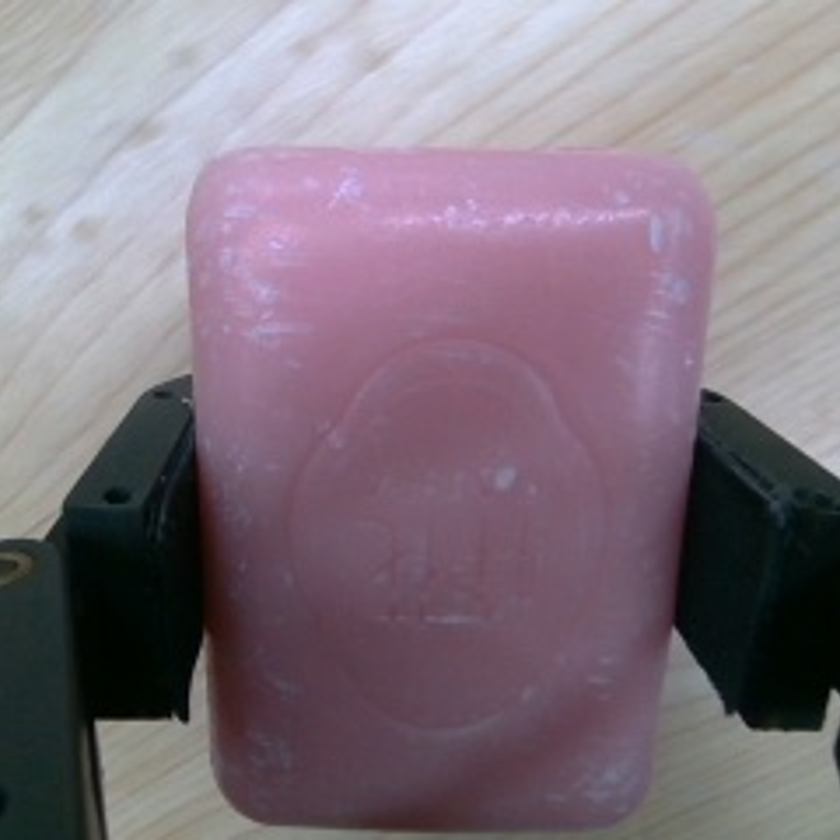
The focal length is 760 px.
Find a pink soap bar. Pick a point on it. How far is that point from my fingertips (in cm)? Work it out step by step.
Where the fingertips would meet: pixel (419, 463), depth ≈ 11.2 cm
Pink soap bar: pixel (449, 295), depth ≈ 7.5 cm
Ahead = object depth − fingertip depth = 7.5 − 11.2 = -3.7 cm
Right of the fingertips ≈ -0.1 cm
Down from the fingertips ≈ -1.9 cm
Total distance = √(ahead² + right² + down²) = √((-3.7)² + (-0.1)² + (-1.9)²) = 4.2 cm
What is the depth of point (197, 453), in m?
0.085
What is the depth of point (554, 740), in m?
0.087
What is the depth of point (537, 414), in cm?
7.8
